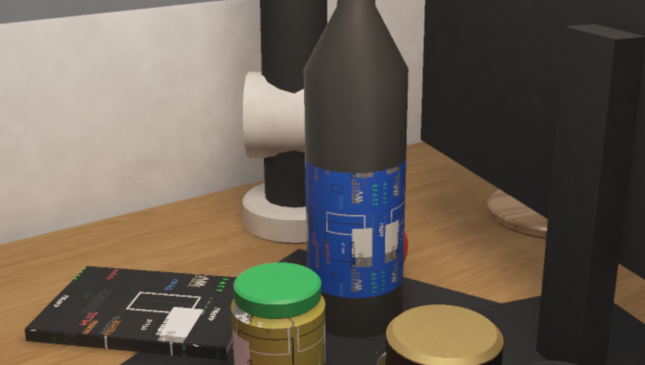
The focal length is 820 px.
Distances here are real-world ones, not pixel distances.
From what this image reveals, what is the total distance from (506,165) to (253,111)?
0.285 m

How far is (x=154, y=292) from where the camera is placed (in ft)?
2.570

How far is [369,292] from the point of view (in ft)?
2.339

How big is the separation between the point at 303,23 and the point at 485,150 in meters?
0.242

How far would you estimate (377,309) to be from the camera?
72.2cm

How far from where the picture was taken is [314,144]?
26.92 inches

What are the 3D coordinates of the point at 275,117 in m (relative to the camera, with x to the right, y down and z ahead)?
(-0.050, -0.070, 0.884)

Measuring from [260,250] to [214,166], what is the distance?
0.217 m

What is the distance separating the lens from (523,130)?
0.710 m

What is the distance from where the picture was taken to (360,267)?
70.3 centimetres

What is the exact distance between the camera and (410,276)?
0.845 metres

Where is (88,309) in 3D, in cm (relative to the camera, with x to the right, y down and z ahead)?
(-21.6, 11.7, 75.2)

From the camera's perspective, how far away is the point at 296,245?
0.918 m

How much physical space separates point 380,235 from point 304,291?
119 millimetres

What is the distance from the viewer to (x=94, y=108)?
0.965 m

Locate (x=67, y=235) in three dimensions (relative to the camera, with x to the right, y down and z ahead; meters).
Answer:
(-0.298, 0.062, 0.948)
